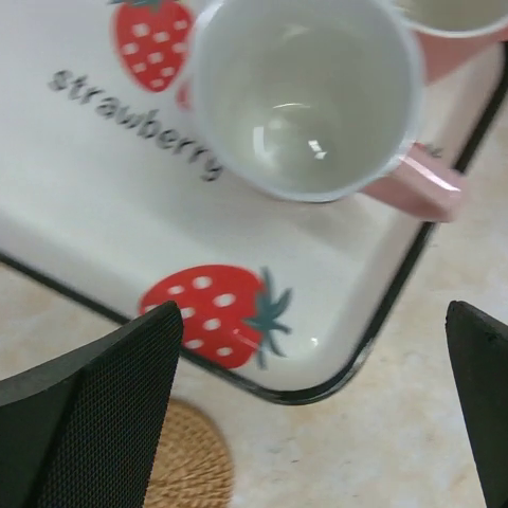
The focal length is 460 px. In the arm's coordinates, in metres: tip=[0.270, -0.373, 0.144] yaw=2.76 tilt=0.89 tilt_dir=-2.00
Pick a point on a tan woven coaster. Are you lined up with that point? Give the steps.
Tan woven coaster: at (192, 476)
Where the gripper would land, going straight down: (300, 290)
Offset right in the image ≈ -0.063 m
Offset up in the image ≈ -0.111 m
Image right, in the arm's axes = (cos(yaw), sin(yaw)) = (cos(2.76), sin(2.76)) = (-0.928, 0.372)
Image up, in the arm's axes = (-sin(yaw), cos(yaw)) = (-0.372, -0.928)
Move = offset right × image right + offset up × image up = -0.063 × (-0.928, 0.372) + (-0.111) × (-0.372, -0.928) = (0.100, 0.080) m
New position = tip + move = (0.270, -0.373) + (0.100, 0.080) = (0.370, -0.293) m
Distance to move = √(0.100² + 0.080²) = 0.128 m
Lined up (within 0.02 m)? 0.128 ≥ 0.02, so no
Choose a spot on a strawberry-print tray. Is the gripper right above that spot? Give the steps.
Strawberry-print tray: at (30, 145)
Where the gripper would land, going straight down: (300, 290)
Offset right in the image ≈ -0.154 m
Offset up in the image ≈ 0.083 m
Image right, in the arm's axes = (cos(yaw), sin(yaw)) = (cos(2.76), sin(2.76)) = (-0.928, 0.372)
Image up, in the arm's axes = (-sin(yaw), cos(yaw)) = (-0.372, -0.928)
Move = offset right × image right + offset up × image up = -0.154 × (-0.928, 0.372) + 0.083 × (-0.372, -0.928) = (0.112, -0.134) m
New position = tip + move = (0.270, -0.373) + (0.112, -0.134) = (0.382, -0.507) m
Distance to move = √(0.112² + (-0.134)²) = 0.175 m
Lined up (within 0.02 m)? 0.175 ≥ 0.02, so no
